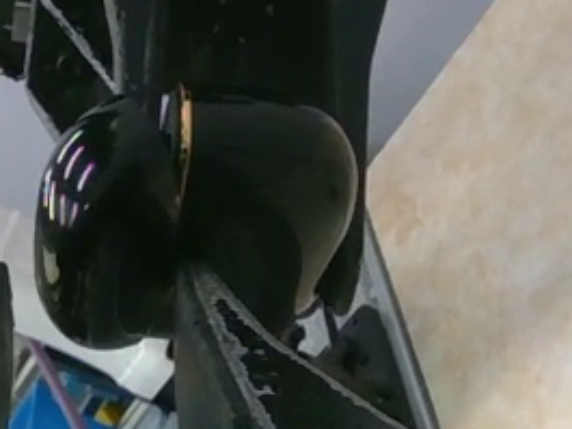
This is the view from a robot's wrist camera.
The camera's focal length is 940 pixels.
[INFO] the spot at (42, 246) distance to camera (millimetres): 139
[INFO] the spot at (327, 1) to the spot at (167, 367) straight line (millimetres): 363
[INFO] depth to the spot at (484, 341) (millimetres): 559
[INFO] measured depth of the spot at (193, 67) (millimetres): 176
